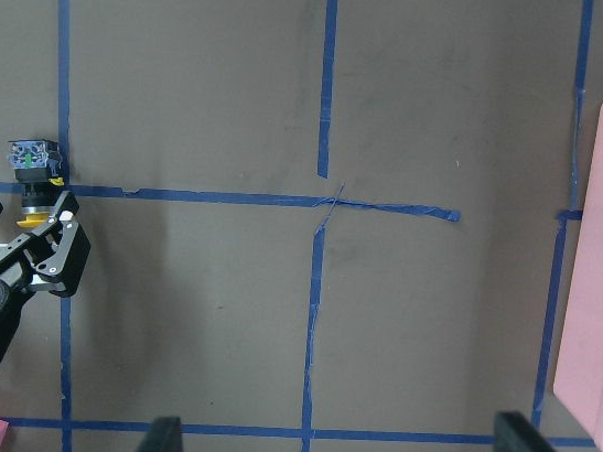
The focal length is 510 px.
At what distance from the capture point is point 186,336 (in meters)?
0.499

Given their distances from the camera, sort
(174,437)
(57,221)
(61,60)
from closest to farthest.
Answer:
(174,437)
(57,221)
(61,60)

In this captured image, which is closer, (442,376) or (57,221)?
(57,221)

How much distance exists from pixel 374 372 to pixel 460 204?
0.607 ft

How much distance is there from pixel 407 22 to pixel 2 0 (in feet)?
1.191

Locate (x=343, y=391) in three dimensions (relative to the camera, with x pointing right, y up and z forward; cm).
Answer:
(4.2, -16.7, 51.0)

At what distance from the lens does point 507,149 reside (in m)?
0.486

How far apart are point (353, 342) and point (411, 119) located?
221mm

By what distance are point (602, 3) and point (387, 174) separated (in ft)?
0.812

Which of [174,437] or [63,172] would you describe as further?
[63,172]

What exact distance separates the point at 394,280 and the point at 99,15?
14.36 inches

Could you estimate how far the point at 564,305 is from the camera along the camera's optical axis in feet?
1.663

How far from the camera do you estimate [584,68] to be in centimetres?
48.0

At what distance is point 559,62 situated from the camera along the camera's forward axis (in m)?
0.478

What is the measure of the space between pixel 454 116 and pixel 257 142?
0.185 meters

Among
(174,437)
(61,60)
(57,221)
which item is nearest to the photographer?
(174,437)

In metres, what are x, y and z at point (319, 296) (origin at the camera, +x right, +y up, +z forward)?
(0.017, -0.068, 0.498)

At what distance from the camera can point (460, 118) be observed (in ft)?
1.580

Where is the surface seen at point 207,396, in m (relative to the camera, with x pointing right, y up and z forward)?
(-0.094, -0.171, 0.507)

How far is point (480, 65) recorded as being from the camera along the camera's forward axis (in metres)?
0.476

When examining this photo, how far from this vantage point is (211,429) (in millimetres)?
511

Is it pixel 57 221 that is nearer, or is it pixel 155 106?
pixel 57 221

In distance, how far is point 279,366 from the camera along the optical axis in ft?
1.658
